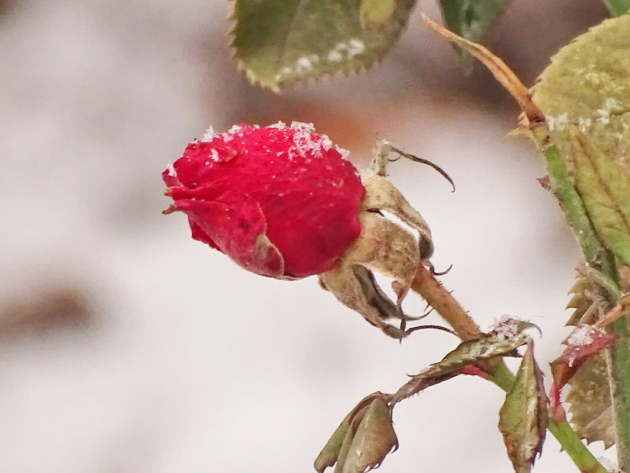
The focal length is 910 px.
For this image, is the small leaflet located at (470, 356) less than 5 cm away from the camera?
nope

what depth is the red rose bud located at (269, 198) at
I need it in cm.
roughly 11 cm

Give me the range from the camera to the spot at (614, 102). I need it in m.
roughly 0.11 m

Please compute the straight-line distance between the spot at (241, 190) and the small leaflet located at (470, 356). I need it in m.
roughly 0.03 m

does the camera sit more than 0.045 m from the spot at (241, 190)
yep

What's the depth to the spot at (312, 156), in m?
roughly 0.11 m

